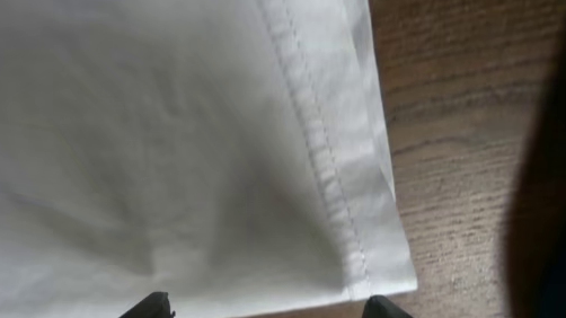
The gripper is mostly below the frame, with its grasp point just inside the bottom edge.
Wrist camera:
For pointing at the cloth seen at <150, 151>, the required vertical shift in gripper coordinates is up.
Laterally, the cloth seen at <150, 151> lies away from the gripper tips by 3.7 cm left.
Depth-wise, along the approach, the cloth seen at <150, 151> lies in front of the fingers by 3.6 cm.
